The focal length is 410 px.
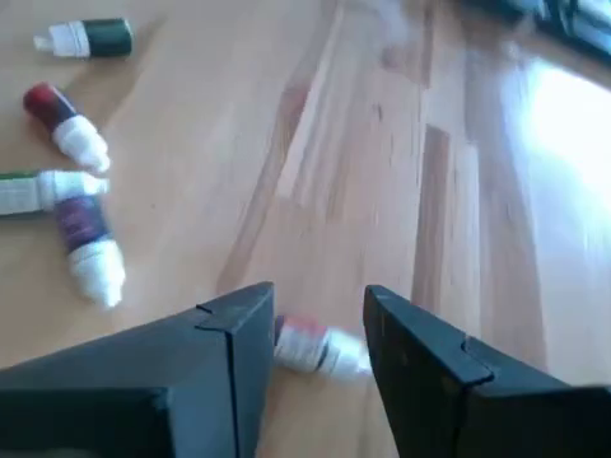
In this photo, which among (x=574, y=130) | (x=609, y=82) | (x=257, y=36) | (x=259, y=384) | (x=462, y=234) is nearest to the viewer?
(x=259, y=384)

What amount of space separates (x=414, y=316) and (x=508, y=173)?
0.27 m

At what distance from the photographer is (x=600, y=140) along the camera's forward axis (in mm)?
384

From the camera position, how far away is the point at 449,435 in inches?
2.53

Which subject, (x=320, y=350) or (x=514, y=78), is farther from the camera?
(x=514, y=78)

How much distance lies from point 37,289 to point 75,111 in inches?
3.31

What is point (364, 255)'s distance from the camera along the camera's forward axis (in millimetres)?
228

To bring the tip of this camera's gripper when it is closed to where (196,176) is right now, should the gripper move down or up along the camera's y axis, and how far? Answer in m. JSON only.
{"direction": "up", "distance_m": 0.046}

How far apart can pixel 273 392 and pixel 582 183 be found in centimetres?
30.6

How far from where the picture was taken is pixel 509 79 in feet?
1.25

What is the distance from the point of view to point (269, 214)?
8.58 inches

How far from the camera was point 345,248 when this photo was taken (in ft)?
0.74

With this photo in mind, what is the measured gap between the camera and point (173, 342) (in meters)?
0.06

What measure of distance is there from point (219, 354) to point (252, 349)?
15 mm

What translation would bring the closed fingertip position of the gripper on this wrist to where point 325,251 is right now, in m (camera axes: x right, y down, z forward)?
(0.005, -0.007, 0.110)

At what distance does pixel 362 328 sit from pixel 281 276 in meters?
0.05

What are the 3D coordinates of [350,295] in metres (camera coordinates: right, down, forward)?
(0.023, 0.034, 0.212)

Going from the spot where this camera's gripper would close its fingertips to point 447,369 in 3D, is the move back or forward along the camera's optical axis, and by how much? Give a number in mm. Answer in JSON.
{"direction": "back", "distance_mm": 46}

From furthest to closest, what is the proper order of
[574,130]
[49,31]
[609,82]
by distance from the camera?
[609,82] > [574,130] > [49,31]

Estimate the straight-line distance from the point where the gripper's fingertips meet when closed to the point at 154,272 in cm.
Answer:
10.2

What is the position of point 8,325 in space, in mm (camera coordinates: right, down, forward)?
(-114, 37, 151)

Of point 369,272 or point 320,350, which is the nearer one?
point 320,350

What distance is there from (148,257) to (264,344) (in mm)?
117

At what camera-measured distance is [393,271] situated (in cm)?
23.0

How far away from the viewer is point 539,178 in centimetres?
32.2

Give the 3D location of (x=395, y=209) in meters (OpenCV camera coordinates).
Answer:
(0.054, -0.012, 0.253)

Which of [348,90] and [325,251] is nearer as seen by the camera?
[325,251]
